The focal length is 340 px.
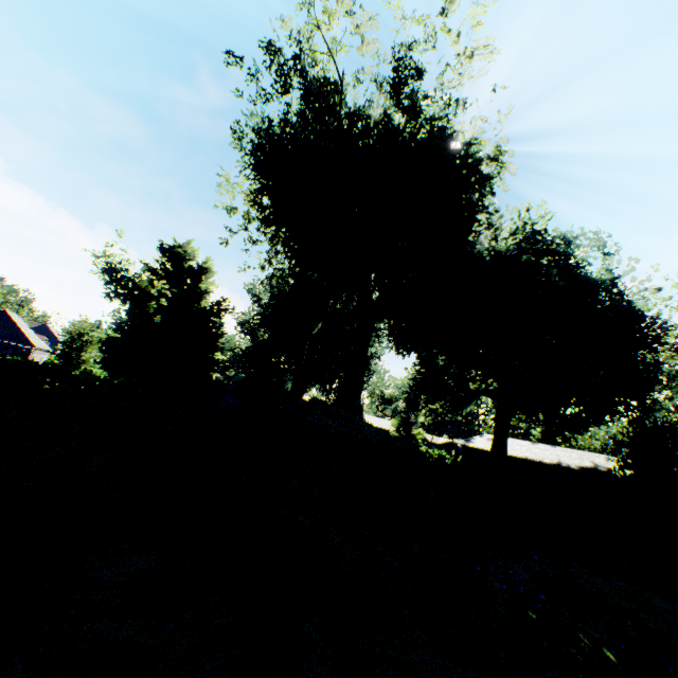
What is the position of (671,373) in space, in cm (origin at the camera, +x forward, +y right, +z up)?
(3188, 3123, -324)

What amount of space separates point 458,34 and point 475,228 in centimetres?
1563

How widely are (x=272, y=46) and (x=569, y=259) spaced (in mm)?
23881

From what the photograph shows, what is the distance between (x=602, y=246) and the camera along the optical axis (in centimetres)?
3008

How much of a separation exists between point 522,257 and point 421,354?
17.5 meters

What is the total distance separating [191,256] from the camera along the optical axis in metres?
52.4

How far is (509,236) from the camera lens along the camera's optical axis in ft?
93.7

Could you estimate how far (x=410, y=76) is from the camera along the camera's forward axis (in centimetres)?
1555

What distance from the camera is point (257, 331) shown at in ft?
209

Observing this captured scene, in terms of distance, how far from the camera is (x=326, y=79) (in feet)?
55.5

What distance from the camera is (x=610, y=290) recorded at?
2872cm

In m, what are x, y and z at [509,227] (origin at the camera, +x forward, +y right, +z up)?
(28.83, 14.46, 9.50)

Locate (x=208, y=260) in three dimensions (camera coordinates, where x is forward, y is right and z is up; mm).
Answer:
(54156, -20901, 12608)

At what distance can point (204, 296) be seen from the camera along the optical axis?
180 ft

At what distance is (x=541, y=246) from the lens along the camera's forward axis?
27.0m
